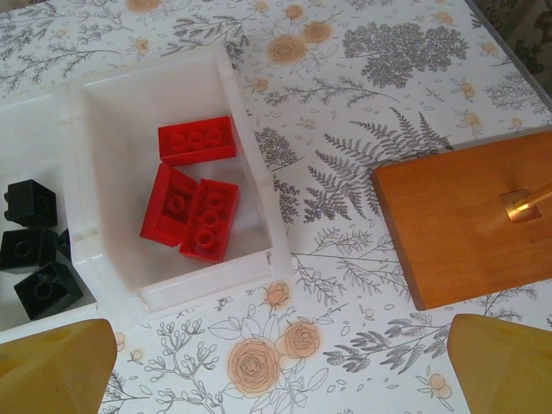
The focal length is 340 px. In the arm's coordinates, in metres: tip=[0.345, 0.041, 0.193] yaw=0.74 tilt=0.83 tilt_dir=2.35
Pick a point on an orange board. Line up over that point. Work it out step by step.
Orange board: at (466, 216)
Going straight down, the gripper lands at: (290, 340)
Error right in the picture ≈ 0.145 m
Error up in the picture ≈ 0.091 m
Picture right, in the arm's axes = (cos(yaw), sin(yaw)) = (cos(0.74), sin(0.74)) = (0.738, 0.674)
Picture up, in the arm's axes = (-sin(yaw), cos(yaw)) = (-0.674, 0.738)
Move = error right × picture right + error up × picture up = 0.145 × (0.738, 0.674) + 0.091 × (-0.674, 0.738) = (0.046, 0.165) m
Target = tip + move = (0.345, 0.041) + (0.046, 0.165) = (0.391, 0.206) m
Length of the move = √(0.046² + 0.165²) = 0.171 m
Lined up before the move (within 0.02 m)? 0.171 ≥ 0.02, so no
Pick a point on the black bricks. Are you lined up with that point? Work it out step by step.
Black bricks: at (30, 246)
Going straight down, the gripper lands at: (290, 340)
Error right in the picture ≈ -0.200 m
Error up in the picture ≈ 0.070 m
Picture right, in the arm's axes = (cos(yaw), sin(yaw)) = (cos(0.74), sin(0.74)) = (0.738, 0.674)
Picture up, in the arm's axes = (-sin(yaw), cos(yaw)) = (-0.674, 0.738)
Move = error right × picture right + error up × picture up = -0.200 × (0.738, 0.674) + 0.070 × (-0.674, 0.738) = (-0.195, -0.083) m
Target = tip + move = (0.345, 0.041) + (-0.195, -0.083) = (0.150, -0.042) m
Length of the move = √((-0.195)² + (-0.083)²) = 0.212 m
Lined up (within 0.02 m)? 0.212 ≥ 0.02, so no
